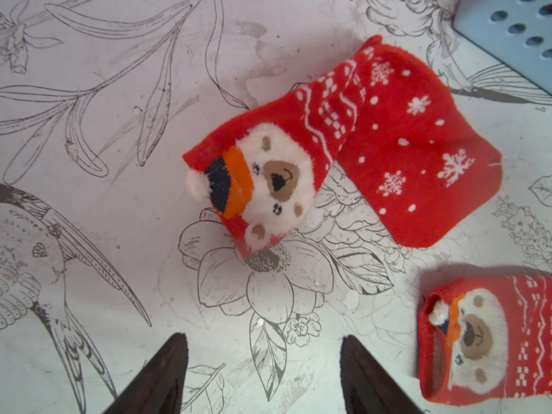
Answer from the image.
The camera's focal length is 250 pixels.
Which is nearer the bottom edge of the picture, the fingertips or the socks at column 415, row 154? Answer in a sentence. The fingertips are closer to the bottom edge than the socks at column 415, row 154.
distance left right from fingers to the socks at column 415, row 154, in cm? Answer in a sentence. In the left-right direction, the socks at column 415, row 154 is displaced from the claw by 9.5 cm right.
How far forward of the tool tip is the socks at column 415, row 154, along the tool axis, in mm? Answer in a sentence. Looking down the gripper's axis, the fingertips are behind the socks at column 415, row 154 by 90 mm.
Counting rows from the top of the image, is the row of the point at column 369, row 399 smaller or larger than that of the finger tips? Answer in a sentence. The row number is larger for the point at column 369, row 399.
